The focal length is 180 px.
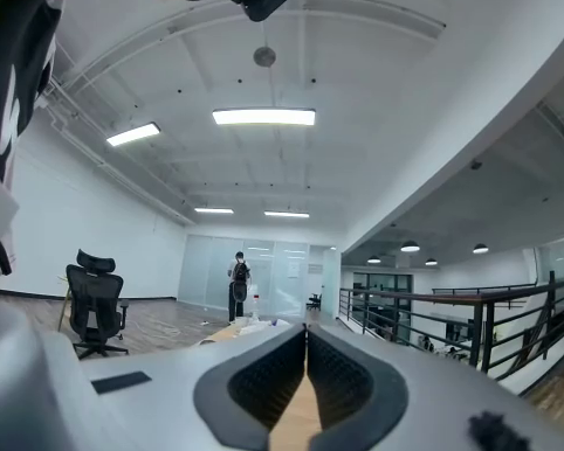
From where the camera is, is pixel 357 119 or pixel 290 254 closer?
pixel 357 119

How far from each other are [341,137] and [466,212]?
366.6 cm

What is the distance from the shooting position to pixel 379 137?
2666 millimetres

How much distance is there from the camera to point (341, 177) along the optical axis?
12.936ft

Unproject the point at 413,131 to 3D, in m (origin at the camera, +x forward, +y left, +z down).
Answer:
(1.650, -1.545, -1.185)

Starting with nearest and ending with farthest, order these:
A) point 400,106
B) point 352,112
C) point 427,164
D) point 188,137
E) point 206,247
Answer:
point 427,164
point 400,106
point 352,112
point 188,137
point 206,247

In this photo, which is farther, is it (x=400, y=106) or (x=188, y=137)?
(x=188, y=137)

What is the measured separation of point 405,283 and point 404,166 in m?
5.726

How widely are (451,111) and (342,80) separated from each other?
1.514 metres

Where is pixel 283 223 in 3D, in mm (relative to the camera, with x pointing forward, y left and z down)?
(5753, -53, -59)

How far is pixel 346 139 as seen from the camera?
2.926 m

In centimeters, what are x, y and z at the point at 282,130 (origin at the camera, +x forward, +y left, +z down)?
(303.9, 2.4, -173.9)

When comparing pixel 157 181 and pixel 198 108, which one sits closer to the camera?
pixel 198 108

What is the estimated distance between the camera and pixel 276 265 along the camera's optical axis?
5.340 meters

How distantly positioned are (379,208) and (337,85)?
78.84 inches

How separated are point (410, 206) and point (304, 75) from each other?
2.275 m

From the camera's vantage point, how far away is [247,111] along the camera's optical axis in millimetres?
1830

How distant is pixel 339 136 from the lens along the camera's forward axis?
2899 millimetres

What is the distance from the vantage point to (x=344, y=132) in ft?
9.167

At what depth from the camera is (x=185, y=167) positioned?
438.5 cm

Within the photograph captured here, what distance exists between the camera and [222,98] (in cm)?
252.9

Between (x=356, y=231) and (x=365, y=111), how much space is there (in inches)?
101.63

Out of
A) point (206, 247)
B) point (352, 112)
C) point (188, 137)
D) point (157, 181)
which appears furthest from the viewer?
point (206, 247)
